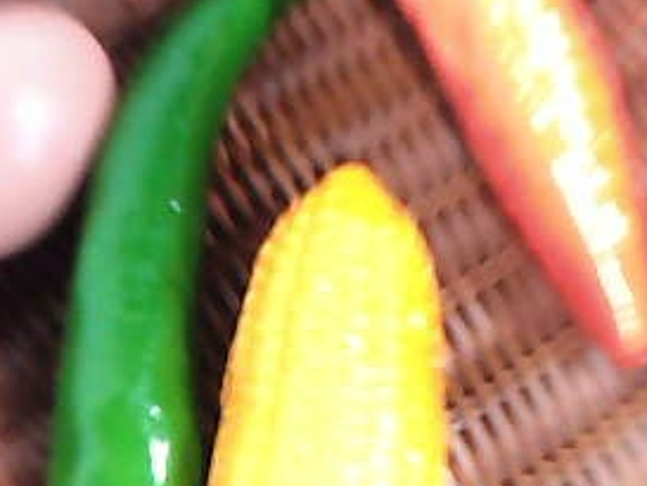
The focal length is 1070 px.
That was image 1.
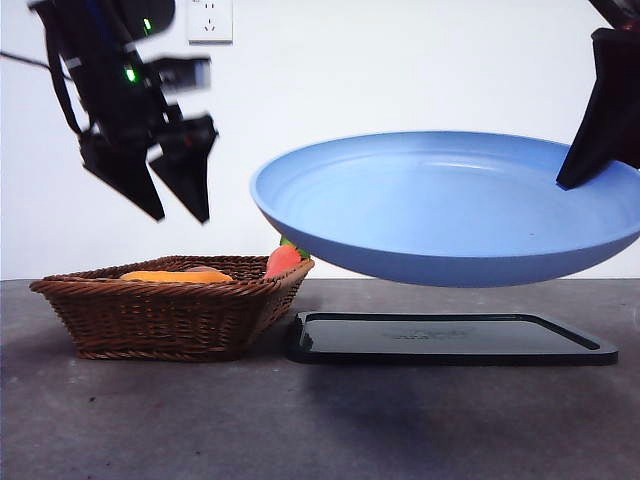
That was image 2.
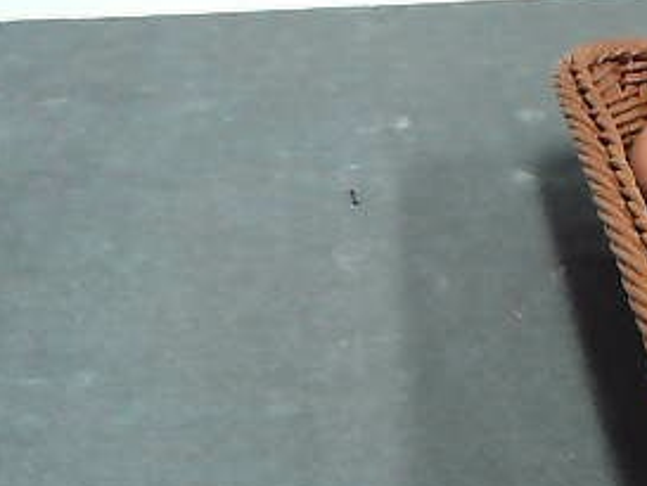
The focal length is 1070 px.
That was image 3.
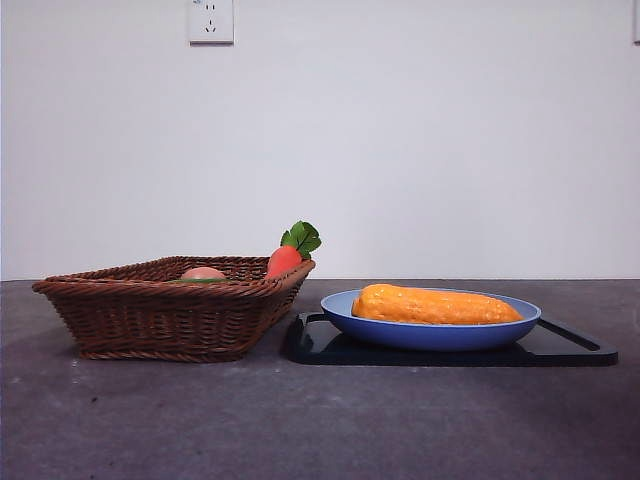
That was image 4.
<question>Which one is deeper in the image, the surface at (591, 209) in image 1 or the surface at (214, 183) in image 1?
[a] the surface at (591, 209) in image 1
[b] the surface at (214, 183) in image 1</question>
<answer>b</answer>
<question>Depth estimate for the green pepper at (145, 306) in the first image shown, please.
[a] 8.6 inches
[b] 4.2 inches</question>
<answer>a</answer>
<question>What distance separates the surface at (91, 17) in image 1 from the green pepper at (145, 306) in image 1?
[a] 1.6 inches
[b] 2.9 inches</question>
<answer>b</answer>
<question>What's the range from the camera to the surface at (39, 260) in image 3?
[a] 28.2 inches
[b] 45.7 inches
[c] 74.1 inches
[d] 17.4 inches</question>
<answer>d</answer>
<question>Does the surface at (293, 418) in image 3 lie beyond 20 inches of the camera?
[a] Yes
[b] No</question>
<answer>b</answer>
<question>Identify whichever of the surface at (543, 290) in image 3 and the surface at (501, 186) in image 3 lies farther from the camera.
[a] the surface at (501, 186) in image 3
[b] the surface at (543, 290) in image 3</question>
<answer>a</answer>
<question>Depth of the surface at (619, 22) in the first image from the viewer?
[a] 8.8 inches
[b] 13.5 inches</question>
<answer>a</answer>
